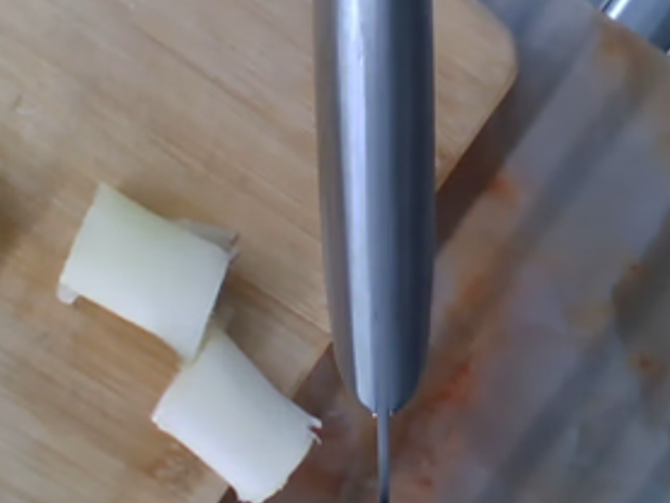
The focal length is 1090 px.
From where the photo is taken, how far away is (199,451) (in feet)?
0.951

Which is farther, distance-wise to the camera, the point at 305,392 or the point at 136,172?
the point at 305,392

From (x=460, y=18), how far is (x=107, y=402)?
0.140m

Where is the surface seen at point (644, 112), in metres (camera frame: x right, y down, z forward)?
(0.091, -0.041, 0.314)

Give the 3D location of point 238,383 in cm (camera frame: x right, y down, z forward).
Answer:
(-2.5, 3.4, 28.9)

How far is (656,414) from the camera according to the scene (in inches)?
13.00

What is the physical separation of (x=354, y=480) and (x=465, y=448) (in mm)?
35

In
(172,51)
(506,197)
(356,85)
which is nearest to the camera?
(356,85)

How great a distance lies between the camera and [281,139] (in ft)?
0.957

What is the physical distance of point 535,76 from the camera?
310 mm

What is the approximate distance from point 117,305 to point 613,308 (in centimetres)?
14.5

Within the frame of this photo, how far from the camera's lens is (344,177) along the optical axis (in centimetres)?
14.5

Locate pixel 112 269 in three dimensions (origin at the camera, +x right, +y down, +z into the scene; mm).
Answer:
(-55, 4, 275)

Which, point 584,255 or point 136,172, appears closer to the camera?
point 136,172

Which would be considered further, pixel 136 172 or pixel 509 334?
pixel 509 334

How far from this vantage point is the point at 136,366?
0.299 metres

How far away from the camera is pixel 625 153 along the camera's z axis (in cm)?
31.6

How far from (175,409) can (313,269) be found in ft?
0.169

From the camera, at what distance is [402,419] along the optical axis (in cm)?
32.6

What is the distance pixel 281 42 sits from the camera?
0.287m

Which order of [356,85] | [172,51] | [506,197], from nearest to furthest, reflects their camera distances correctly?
[356,85], [172,51], [506,197]

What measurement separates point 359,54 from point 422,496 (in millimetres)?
217

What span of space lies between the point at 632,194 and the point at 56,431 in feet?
0.577
